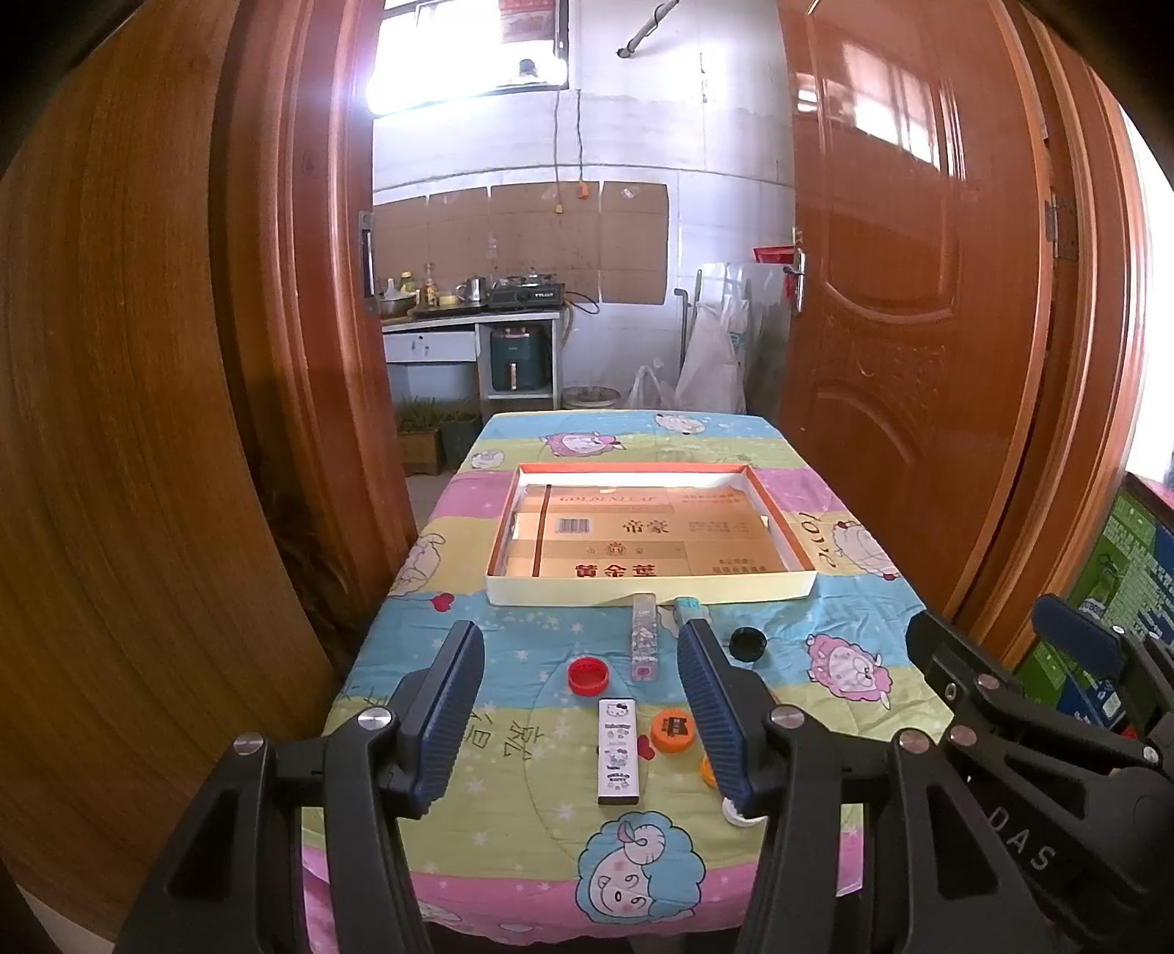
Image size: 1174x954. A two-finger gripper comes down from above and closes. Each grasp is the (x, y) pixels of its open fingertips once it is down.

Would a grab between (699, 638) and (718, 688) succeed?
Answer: No

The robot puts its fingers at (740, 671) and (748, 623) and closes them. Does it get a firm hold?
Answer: Yes

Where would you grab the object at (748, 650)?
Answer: [[716, 637], [777, 656]]

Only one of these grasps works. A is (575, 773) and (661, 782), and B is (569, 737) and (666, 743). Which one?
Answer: A

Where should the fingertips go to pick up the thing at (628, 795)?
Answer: [[582, 751], [651, 757]]

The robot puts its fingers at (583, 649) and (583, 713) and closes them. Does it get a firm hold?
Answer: Yes

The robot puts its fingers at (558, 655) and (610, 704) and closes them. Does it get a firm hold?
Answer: No

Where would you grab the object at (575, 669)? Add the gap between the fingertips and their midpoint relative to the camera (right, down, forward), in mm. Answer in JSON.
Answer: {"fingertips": [[553, 678], [622, 679]], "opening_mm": 51, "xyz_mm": [3, 123, 319]}

